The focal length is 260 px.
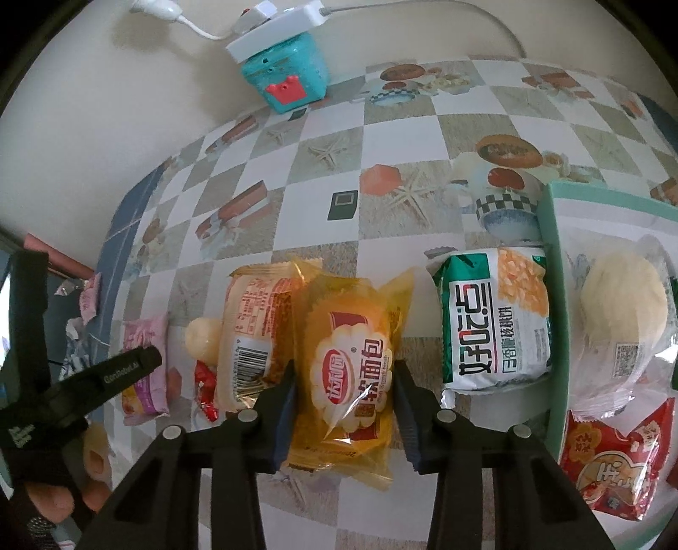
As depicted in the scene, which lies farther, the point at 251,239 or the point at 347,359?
the point at 251,239

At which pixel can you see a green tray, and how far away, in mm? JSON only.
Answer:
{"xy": [555, 270], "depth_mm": 92}

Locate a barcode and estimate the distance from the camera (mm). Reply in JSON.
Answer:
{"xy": [250, 367], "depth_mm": 124}

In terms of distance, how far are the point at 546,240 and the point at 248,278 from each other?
0.172 metres

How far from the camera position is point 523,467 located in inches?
1.81

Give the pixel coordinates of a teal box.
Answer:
(288, 73)

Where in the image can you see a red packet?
[618, 461]

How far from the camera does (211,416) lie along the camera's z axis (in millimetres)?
161

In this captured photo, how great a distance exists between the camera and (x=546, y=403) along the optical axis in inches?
3.80

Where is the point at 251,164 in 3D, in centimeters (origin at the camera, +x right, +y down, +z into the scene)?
(-9.8, -14.3, 24.0)

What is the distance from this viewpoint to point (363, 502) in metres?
0.115

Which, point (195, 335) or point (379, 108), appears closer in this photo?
point (195, 335)

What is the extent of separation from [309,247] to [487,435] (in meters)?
0.153

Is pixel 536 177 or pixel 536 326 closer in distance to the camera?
pixel 536 326

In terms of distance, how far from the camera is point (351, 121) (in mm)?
206

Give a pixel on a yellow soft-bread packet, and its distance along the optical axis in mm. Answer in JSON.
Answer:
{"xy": [349, 372], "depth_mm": 98}

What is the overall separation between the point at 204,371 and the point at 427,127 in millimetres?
254

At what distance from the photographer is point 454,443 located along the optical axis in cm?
6.0

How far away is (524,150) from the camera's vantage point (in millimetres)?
137

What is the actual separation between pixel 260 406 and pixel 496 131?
0.239 meters

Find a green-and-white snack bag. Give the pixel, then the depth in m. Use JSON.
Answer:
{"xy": [493, 325], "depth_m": 0.097}

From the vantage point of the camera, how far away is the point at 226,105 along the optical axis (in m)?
0.296

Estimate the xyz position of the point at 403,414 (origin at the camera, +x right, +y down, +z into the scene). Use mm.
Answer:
(22, 43, 87)
